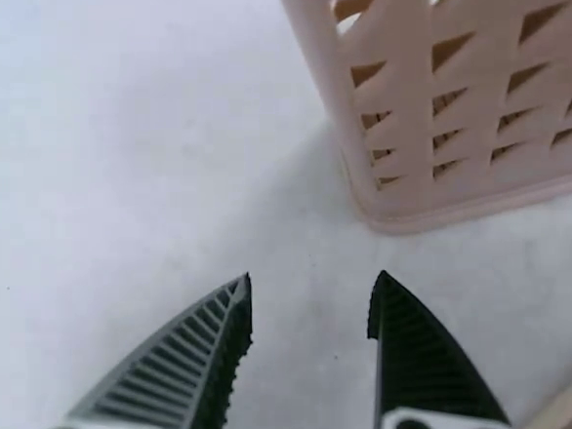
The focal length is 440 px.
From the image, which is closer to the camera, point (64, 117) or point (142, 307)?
point (142, 307)

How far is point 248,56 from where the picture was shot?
0.672ft

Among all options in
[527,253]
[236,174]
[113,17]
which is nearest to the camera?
[527,253]

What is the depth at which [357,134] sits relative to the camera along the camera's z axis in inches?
4.24

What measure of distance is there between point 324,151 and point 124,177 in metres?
0.096

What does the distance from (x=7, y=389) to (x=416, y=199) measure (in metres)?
0.182

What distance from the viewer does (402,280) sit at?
0.474 ft

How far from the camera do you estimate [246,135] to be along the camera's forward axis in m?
0.188

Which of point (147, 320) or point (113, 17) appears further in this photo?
point (113, 17)

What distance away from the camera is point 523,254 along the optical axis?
0.135 m

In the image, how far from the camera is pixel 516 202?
14.0 centimetres

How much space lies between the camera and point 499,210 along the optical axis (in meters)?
0.141

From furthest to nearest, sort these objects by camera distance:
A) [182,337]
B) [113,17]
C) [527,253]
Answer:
[113,17] → [527,253] → [182,337]

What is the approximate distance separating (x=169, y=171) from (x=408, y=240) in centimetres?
10.8

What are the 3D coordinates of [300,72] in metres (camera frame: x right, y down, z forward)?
(0.006, -0.061, 0.190)

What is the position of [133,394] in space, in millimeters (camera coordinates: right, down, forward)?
(-29, 35, 85)

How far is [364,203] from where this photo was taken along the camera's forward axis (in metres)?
0.147

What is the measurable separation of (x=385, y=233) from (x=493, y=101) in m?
0.060

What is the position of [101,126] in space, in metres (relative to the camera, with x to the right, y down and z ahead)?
(-0.094, -0.045, 0.223)

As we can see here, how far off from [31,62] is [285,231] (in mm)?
213

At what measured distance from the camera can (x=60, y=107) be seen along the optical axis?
241 millimetres

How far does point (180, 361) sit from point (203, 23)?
18.5cm

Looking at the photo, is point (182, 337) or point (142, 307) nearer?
point (182, 337)
